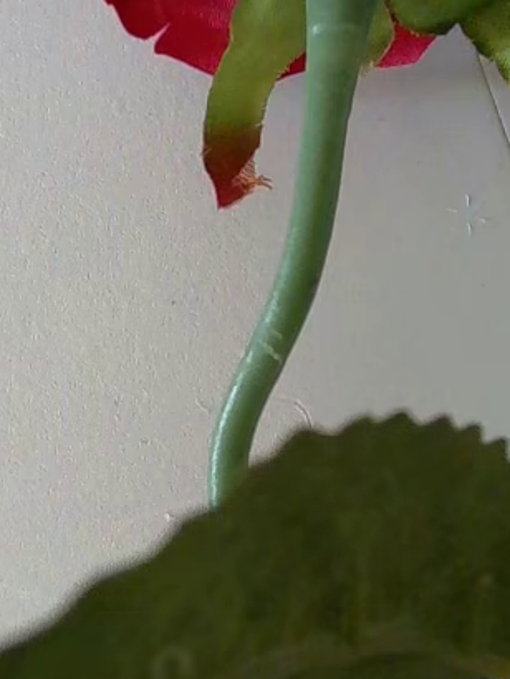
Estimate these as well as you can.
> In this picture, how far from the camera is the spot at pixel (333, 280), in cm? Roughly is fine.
Looks like 13 centimetres.
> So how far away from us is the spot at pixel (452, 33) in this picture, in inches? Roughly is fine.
Approximately 5 inches.
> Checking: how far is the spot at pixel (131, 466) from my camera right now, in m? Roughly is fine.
About 0.13 metres.
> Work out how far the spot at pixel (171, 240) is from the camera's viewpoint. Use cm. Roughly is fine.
13 centimetres, roughly.
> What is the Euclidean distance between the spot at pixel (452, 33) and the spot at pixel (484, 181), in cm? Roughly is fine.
3 centimetres
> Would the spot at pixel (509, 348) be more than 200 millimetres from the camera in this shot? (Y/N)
N.
